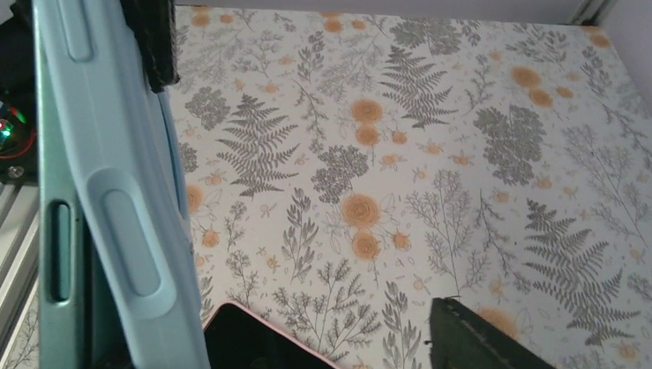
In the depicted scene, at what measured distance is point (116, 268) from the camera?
6.0cm

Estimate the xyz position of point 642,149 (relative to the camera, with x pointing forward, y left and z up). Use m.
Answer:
(0.484, -0.392, 0.043)

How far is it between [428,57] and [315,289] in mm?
373

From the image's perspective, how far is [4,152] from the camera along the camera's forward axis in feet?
1.346

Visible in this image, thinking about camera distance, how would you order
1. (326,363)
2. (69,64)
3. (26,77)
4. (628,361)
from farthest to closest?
(26,77) → (628,361) → (326,363) → (69,64)

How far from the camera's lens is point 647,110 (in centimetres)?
51.9

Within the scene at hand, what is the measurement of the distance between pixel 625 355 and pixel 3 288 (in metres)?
0.591

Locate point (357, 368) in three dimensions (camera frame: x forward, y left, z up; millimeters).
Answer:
(335, -28, -164)

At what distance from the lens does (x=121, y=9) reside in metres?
0.073

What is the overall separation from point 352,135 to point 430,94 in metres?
0.130

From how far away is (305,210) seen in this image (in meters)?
0.415

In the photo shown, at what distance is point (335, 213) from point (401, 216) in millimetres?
72

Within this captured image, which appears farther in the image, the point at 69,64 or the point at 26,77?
the point at 26,77

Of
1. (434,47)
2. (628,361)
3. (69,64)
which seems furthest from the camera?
(434,47)

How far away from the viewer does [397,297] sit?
1.216 ft

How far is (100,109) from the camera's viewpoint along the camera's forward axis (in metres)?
0.061

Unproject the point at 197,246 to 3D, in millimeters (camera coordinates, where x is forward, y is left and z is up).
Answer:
(386, 134, -65)

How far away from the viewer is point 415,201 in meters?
0.428

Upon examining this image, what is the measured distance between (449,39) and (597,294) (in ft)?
1.276

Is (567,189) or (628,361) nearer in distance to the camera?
(628,361)

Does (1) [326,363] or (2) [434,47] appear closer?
(1) [326,363]

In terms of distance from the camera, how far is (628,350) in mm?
357

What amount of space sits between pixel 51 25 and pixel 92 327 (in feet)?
0.169
